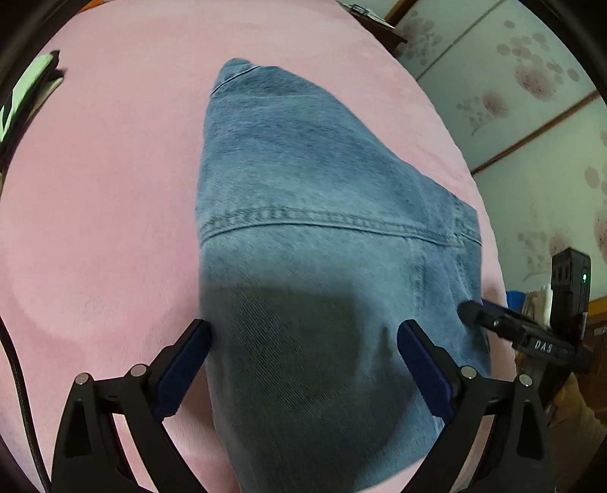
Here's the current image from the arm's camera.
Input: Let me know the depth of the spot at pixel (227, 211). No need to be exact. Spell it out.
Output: One hundred thirteen millimetres.
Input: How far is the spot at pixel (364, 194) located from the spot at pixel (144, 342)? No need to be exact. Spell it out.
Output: One hundred sixty-nine millimetres.
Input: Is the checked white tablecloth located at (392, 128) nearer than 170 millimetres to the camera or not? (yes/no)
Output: Not in view.
